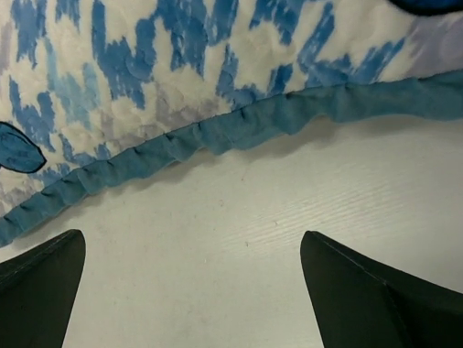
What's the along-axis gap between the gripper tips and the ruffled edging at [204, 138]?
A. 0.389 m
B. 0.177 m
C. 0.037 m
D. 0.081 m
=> B
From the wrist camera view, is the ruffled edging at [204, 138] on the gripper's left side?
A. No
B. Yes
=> A
